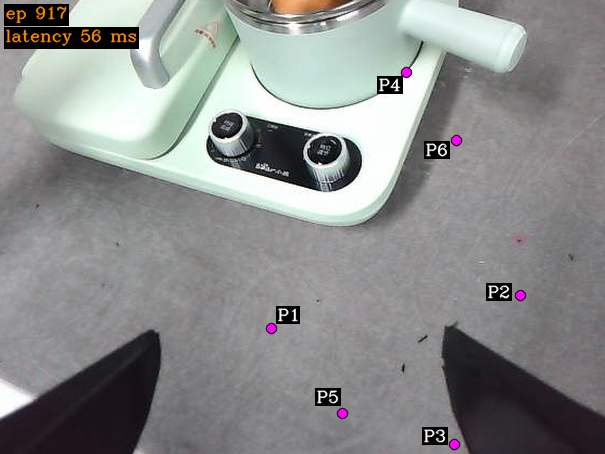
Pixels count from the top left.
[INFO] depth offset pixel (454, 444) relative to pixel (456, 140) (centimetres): -10.0
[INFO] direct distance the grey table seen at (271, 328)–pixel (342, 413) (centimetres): 8.5
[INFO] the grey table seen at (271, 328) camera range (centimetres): 39.1
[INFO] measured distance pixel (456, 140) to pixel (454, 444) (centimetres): 24.5
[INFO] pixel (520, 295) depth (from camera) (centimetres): 36.2
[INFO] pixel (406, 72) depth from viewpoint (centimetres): 40.2
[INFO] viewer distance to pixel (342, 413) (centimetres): 35.2
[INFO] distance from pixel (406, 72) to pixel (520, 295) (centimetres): 19.7
